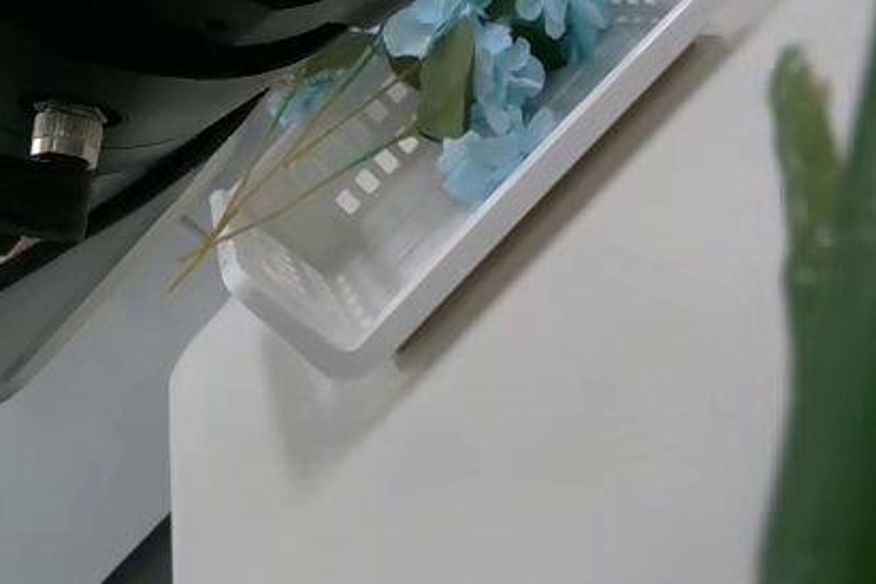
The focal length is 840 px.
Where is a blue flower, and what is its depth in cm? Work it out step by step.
Position in the image: (506, 75)
Edge pixels: (509, 30), (509, 128)
Size in pixels = 128 - 30 = 98 px
True size ~ 6.7 cm
Depth = focal length * true size / size in pixels = 840 * 6.7 / 98 = 57.4 cm
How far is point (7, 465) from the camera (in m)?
2.34
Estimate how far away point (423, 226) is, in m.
0.65
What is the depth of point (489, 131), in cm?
55.7
